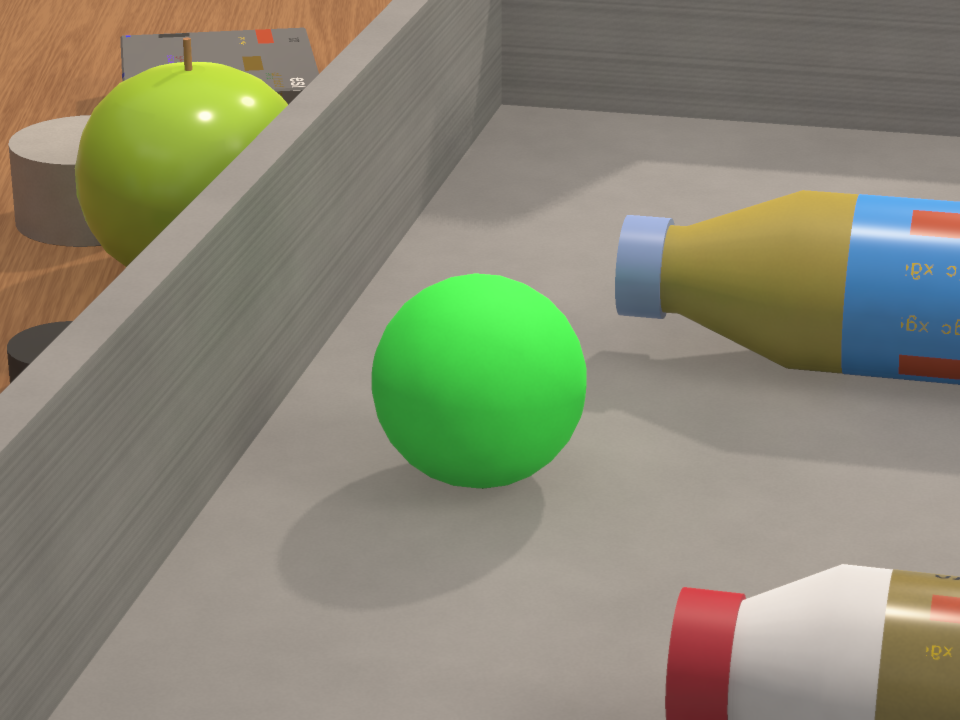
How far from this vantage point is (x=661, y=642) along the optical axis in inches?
22.48

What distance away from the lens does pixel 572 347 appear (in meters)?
0.63

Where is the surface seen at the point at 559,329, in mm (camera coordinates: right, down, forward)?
(21, -8, 626)

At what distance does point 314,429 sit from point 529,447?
8.2 centimetres

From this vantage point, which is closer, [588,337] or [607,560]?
[607,560]

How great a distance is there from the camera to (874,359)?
68.9 centimetres

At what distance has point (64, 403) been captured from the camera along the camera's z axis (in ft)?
1.75

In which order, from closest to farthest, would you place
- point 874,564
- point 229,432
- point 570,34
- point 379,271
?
point 874,564 → point 229,432 → point 379,271 → point 570,34

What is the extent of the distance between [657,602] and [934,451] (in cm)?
11.6

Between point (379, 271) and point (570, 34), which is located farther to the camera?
point (570, 34)

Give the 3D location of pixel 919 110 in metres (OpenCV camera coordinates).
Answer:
(0.165, -0.094, 0.908)

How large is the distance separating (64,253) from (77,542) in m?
0.28

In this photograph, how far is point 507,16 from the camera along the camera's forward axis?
93.1 centimetres

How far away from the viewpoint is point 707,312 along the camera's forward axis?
0.70m

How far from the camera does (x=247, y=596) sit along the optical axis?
1.941 ft

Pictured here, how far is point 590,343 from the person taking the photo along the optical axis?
732 millimetres

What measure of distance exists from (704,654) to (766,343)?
207mm
